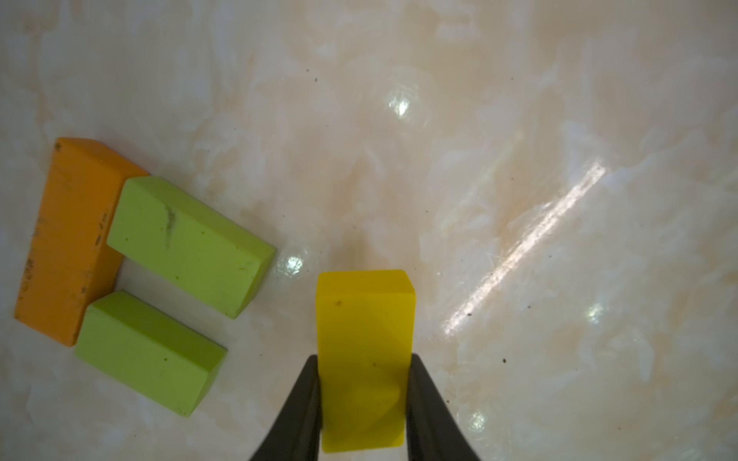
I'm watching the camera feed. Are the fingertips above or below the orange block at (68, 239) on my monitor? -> below
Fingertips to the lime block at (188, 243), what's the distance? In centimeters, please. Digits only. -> 8.3
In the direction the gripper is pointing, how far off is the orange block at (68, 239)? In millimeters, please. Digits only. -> 31
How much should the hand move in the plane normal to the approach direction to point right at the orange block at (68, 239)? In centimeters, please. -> left 12.4, up 3.4
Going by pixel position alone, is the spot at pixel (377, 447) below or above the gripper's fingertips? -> below
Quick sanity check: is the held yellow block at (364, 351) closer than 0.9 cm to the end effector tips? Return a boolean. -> false
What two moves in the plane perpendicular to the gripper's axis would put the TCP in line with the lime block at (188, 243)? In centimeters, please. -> left 7.1, up 3.5
